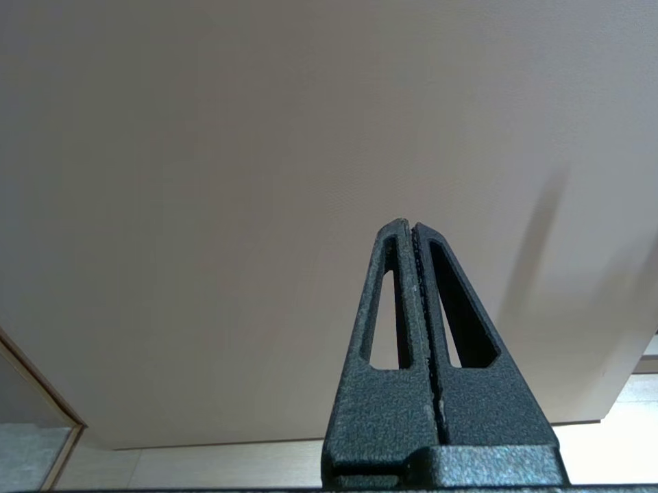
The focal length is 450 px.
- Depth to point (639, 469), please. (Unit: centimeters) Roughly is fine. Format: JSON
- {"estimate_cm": 72}
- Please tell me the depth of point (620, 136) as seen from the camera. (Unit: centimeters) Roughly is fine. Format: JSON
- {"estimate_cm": 43}
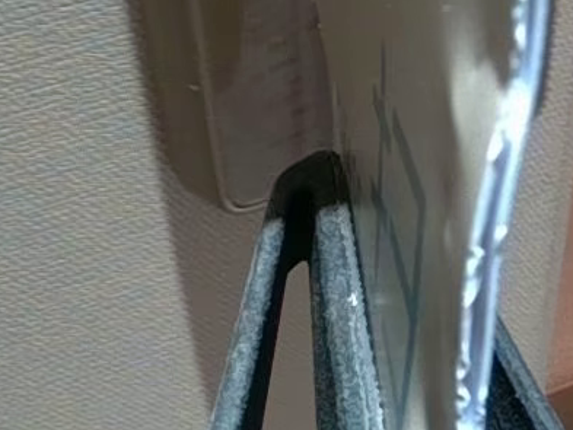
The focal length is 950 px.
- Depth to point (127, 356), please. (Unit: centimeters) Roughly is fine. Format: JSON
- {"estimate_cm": 20}
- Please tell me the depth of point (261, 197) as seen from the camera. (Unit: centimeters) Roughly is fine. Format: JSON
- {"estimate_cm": 18}
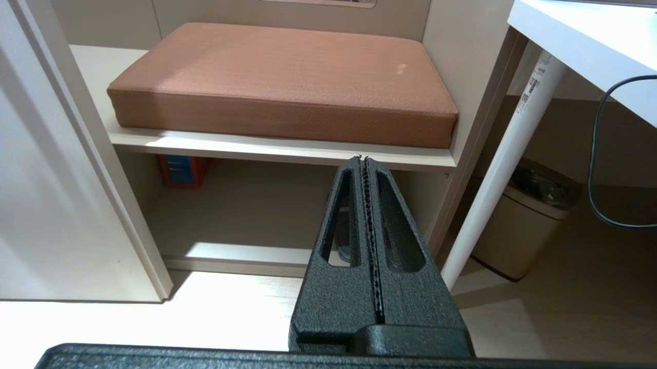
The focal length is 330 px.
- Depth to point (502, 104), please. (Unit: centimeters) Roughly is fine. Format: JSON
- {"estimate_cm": 59}
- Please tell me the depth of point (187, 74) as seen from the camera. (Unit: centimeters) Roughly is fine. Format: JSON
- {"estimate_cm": 67}
